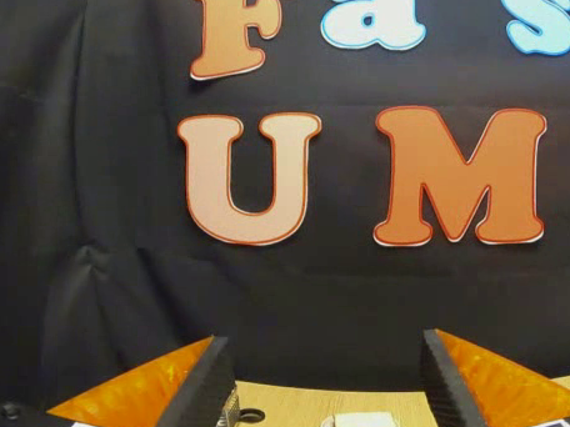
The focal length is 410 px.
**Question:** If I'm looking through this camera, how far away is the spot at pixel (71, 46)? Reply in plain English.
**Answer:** The depth of the spot at pixel (71, 46) is 31.4 in.

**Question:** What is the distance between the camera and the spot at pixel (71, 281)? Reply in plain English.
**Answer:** Seen from the camera, the spot at pixel (71, 281) lies at a depth of 31.7 in.

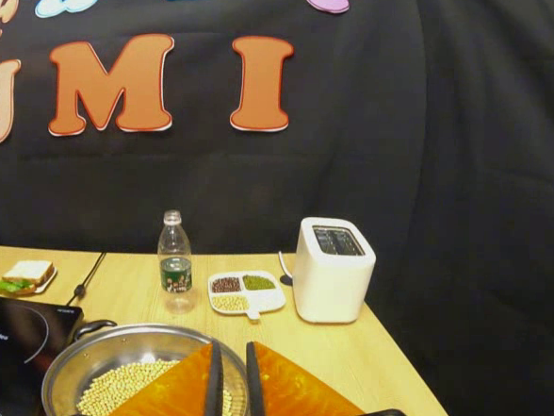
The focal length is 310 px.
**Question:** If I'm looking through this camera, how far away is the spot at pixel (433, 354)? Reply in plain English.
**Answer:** The depth of the spot at pixel (433, 354) is 29.9 in.

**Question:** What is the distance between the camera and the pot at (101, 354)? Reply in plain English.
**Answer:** Seen from the camera, the pot at (101, 354) lies at a depth of 13.3 in.

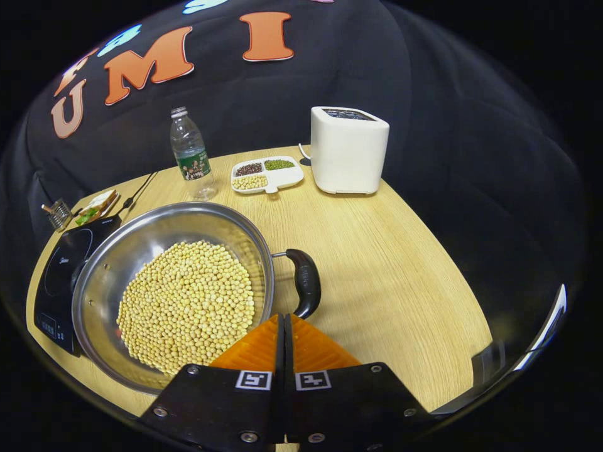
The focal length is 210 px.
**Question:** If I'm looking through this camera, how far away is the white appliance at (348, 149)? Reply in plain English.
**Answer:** The depth of the white appliance at (348, 149) is 11.9 in.

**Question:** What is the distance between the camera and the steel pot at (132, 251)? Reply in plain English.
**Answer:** Seen from the camera, the steel pot at (132, 251) lies at a depth of 8.8 in.

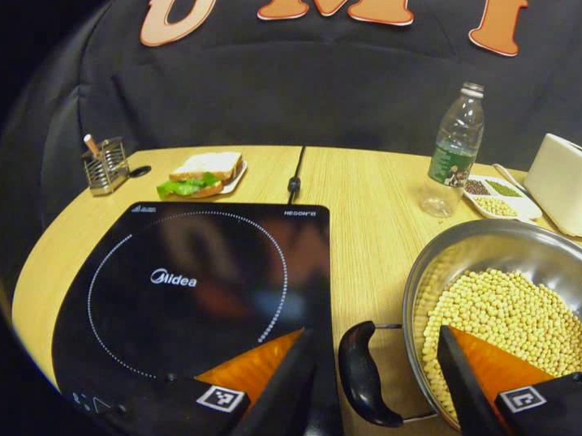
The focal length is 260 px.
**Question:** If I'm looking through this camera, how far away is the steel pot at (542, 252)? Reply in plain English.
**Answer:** The depth of the steel pot at (542, 252) is 7.0 in.

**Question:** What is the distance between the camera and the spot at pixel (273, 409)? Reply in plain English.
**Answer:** Seen from the camera, the spot at pixel (273, 409) lies at a depth of 2.9 in.

